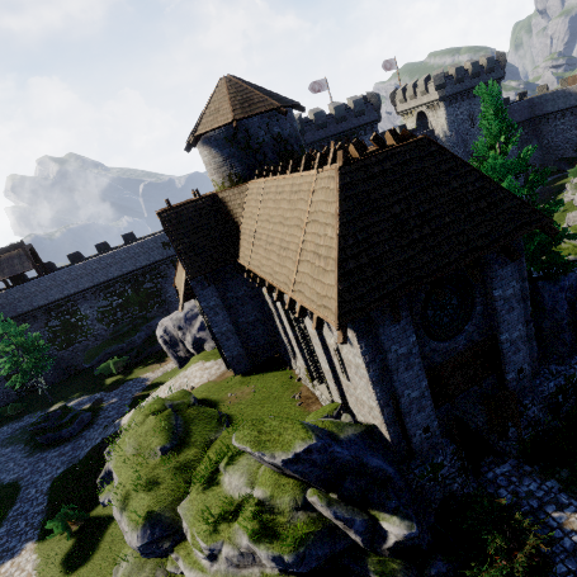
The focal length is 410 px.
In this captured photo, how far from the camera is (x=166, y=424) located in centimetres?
1753

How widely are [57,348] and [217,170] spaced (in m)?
34.8

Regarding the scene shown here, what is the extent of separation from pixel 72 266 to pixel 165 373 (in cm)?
1678

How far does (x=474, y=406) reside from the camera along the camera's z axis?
13.9 meters

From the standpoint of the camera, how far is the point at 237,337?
71.6 feet

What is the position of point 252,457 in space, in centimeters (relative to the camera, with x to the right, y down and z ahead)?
(-101, 504, 1194)

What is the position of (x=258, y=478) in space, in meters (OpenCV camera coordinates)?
(-0.89, 5.89, 12.33)

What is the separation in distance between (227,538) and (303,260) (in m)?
8.41

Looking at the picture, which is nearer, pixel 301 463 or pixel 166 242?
pixel 301 463

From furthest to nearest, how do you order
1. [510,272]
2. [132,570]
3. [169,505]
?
1. [132,570]
2. [169,505]
3. [510,272]

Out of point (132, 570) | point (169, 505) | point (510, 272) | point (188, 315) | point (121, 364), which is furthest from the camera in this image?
point (121, 364)

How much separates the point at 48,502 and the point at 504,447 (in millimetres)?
25395

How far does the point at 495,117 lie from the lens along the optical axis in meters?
14.0

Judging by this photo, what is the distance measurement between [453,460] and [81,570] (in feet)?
58.2

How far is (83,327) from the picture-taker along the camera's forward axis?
154ft

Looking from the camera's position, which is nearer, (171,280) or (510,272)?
(510,272)

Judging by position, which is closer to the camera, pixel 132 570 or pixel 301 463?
pixel 301 463

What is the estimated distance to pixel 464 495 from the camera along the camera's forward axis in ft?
38.6

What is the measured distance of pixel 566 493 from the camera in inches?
432

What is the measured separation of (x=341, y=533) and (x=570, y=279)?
36.6 ft

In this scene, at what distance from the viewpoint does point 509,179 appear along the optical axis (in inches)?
529

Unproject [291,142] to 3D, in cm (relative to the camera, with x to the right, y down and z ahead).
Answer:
(26, -740, 2147)

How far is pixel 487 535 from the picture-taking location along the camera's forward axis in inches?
376
